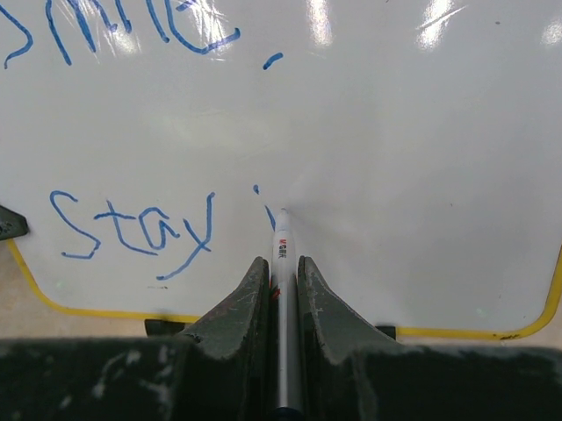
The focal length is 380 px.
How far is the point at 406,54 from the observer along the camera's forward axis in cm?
16.7

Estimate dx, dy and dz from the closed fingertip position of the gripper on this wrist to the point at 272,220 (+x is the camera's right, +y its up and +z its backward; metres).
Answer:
(-0.008, 0.016, -0.074)

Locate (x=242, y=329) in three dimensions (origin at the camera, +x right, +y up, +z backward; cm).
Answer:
(-0.8, -2.6, -8.2)

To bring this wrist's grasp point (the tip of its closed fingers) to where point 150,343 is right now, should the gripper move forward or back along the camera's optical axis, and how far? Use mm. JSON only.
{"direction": "back", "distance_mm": 110}

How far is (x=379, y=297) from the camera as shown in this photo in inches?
9.22

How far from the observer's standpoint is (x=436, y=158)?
0.189 meters

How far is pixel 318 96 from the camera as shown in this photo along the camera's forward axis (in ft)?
0.604

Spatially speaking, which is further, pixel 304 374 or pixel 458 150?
pixel 458 150

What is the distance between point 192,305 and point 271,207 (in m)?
0.100

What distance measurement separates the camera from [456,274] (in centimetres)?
21.7

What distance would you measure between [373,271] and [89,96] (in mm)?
187

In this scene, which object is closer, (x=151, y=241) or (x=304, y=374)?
(x=304, y=374)

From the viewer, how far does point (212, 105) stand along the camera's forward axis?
19.6 centimetres

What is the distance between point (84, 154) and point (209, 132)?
0.080 m

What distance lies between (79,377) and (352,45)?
0.170 metres

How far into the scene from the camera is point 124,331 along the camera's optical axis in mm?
300

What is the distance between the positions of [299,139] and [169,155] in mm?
74

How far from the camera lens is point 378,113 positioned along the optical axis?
0.183 metres

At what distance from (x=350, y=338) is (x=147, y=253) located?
204 millimetres

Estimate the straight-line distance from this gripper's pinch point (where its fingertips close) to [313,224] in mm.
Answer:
74

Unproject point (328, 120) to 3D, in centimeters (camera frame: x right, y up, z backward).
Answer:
(2.4, 4.5, -18.9)

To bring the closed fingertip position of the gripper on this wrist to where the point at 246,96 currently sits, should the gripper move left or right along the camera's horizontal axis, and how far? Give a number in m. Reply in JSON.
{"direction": "left", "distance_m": 0.020}

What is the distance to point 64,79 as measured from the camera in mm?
205

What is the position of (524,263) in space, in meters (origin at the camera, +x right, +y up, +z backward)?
(0.137, -0.030, -0.206)

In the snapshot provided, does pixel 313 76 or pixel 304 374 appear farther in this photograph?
pixel 313 76

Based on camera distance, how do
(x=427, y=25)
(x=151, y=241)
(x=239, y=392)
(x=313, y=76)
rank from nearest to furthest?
(x=239, y=392) < (x=427, y=25) < (x=313, y=76) < (x=151, y=241)

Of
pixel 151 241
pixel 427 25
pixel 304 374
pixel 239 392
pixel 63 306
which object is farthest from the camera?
pixel 63 306
